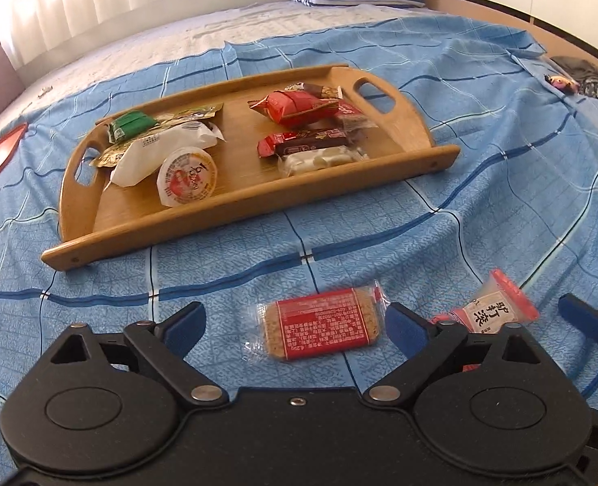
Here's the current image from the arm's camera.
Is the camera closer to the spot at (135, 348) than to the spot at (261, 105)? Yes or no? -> yes
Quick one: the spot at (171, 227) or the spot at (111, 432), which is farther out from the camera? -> the spot at (171, 227)
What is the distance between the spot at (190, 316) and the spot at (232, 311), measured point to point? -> about 60 mm
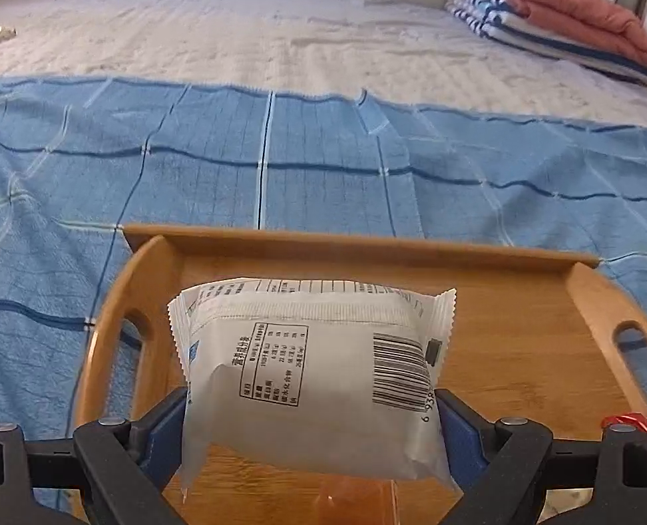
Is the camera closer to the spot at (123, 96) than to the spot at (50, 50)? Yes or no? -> yes
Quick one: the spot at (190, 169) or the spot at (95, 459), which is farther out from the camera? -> the spot at (190, 169)
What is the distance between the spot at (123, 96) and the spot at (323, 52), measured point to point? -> about 374 mm
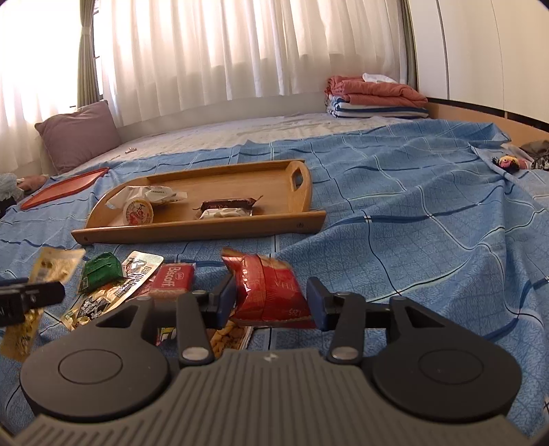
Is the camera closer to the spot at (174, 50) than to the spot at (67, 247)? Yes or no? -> no
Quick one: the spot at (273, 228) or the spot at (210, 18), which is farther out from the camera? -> the spot at (210, 18)
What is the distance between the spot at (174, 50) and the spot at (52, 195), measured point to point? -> about 1267 mm
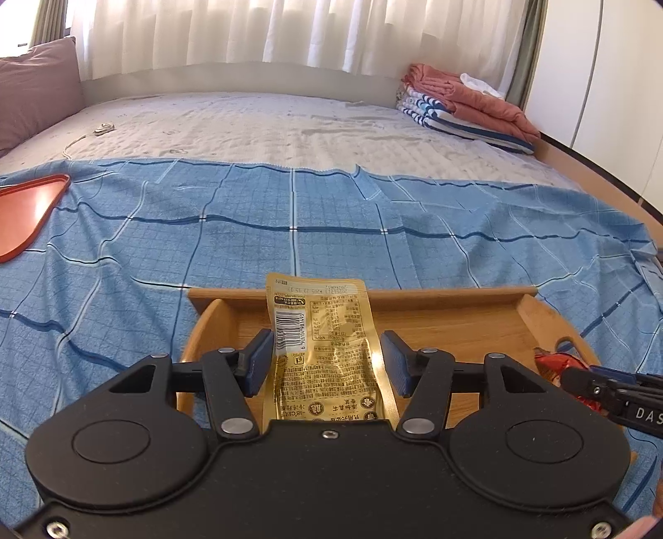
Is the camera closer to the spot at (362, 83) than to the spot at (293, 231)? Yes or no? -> no
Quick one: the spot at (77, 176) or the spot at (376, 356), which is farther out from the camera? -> the spot at (77, 176)
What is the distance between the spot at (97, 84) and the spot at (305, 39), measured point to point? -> about 963 mm
